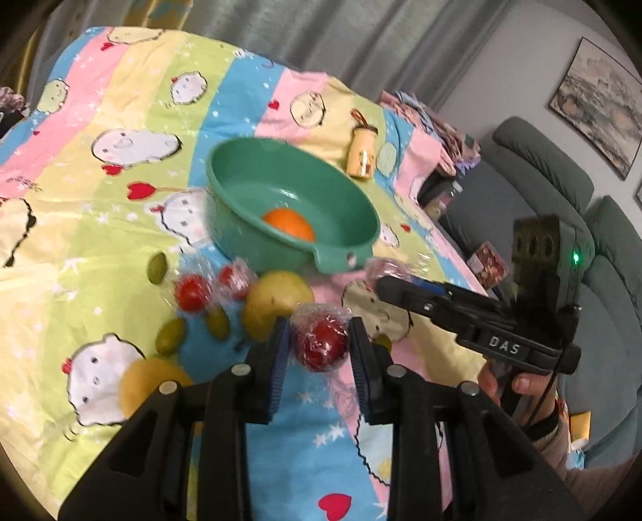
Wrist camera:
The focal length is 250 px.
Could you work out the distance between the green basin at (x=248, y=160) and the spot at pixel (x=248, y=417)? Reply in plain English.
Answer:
Straight line: 307 mm.
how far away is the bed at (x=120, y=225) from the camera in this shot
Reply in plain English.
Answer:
It's roughly 190 mm from the lens.
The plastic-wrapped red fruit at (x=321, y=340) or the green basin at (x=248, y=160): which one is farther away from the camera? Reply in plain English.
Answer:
The farther one is the green basin.
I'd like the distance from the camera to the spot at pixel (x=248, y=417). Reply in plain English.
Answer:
Its depth is about 66 mm.
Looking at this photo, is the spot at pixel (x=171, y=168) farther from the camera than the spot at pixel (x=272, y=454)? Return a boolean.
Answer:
true
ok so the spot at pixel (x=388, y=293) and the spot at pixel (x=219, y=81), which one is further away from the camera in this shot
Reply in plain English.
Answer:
the spot at pixel (x=219, y=81)
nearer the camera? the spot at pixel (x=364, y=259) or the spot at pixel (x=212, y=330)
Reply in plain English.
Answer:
The spot at pixel (x=212, y=330), by the look of it.
